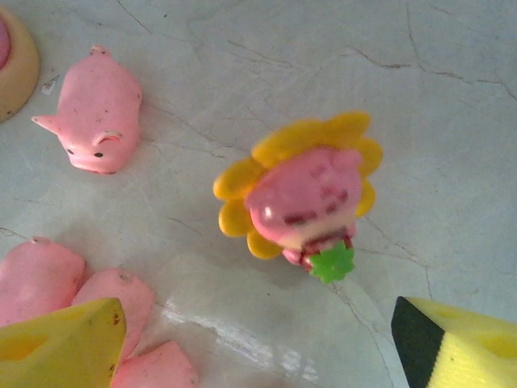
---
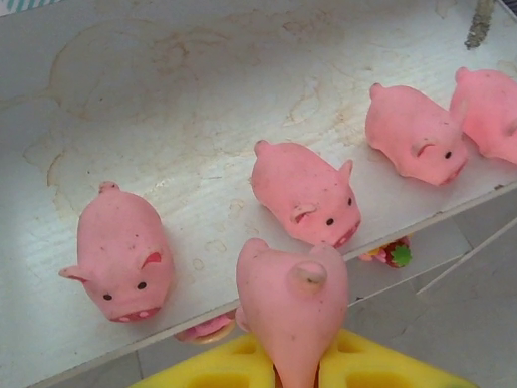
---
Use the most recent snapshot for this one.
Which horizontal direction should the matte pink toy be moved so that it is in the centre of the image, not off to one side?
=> right
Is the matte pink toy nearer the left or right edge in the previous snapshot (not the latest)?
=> left
